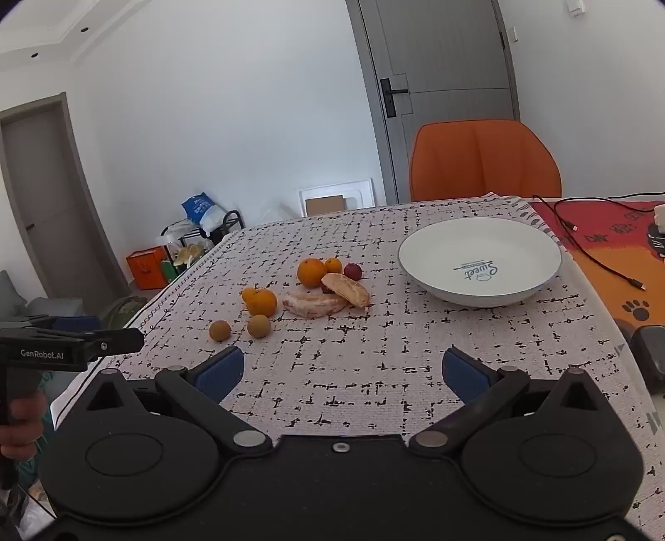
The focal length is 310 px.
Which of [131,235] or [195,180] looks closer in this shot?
[195,180]

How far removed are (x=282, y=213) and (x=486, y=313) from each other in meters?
1.702

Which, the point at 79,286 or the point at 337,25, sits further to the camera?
the point at 79,286

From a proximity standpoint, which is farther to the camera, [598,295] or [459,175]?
[459,175]

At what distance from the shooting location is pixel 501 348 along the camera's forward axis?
255mm

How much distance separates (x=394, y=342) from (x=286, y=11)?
199.2 cm

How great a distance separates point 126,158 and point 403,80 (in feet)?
7.160

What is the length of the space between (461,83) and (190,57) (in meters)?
1.755

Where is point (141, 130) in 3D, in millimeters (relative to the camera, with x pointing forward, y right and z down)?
(1839, -1537, -1114)

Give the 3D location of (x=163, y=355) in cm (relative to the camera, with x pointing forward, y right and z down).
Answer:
(34.3, -22.9, 10.4)

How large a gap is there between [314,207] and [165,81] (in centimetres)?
148.2

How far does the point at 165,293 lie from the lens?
1.689 feet

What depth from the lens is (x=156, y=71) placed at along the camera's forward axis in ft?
5.244

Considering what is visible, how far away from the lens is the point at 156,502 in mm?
33

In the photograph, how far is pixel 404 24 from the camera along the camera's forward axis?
130.6cm

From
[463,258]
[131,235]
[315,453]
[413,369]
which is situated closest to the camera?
[315,453]

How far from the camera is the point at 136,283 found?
2.442 metres

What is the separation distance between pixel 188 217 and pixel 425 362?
208.6cm

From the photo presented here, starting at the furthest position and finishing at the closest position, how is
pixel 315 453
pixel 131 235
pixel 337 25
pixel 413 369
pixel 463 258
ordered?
pixel 131 235
pixel 337 25
pixel 463 258
pixel 413 369
pixel 315 453

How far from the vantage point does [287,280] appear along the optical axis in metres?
0.455

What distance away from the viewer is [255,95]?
1661 mm

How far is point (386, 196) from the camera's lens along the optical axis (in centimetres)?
185.1

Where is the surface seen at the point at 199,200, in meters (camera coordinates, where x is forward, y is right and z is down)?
(1.951, -0.980, -0.511)
